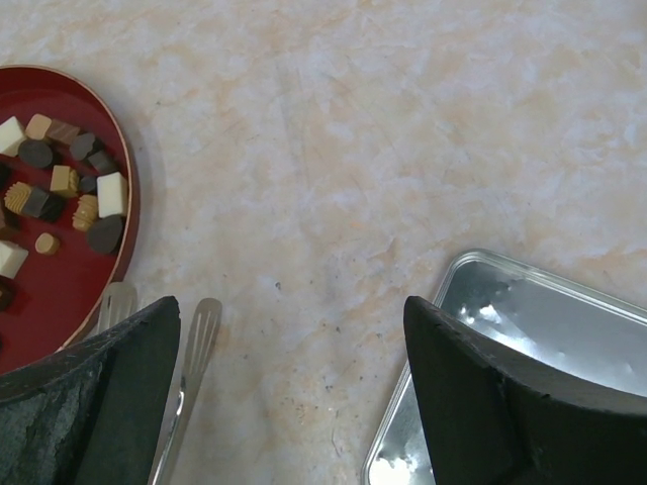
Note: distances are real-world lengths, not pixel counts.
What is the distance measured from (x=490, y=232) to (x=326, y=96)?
17.2cm

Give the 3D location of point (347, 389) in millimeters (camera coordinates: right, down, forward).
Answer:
(16, 104, 308)

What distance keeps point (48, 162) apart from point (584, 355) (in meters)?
0.445

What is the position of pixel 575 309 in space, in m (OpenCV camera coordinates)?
(0.168, 0.045, 0.297)

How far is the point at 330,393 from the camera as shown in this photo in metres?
0.310

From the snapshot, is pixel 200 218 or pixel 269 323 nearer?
pixel 269 323

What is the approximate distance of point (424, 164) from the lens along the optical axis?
1.115 ft

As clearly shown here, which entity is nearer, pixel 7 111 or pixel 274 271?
pixel 274 271

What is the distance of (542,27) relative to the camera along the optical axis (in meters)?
0.352

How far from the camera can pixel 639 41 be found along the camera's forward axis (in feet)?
1.107

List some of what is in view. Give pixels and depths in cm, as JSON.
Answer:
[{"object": "upturned silver tin lid", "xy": [582, 345], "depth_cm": 29.1}]

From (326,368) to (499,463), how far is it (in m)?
0.240

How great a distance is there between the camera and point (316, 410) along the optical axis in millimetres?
308

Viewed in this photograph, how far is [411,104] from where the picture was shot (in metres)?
0.353

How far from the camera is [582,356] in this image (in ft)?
0.950

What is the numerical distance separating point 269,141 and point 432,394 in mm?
286

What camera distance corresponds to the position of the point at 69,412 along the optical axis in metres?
0.073
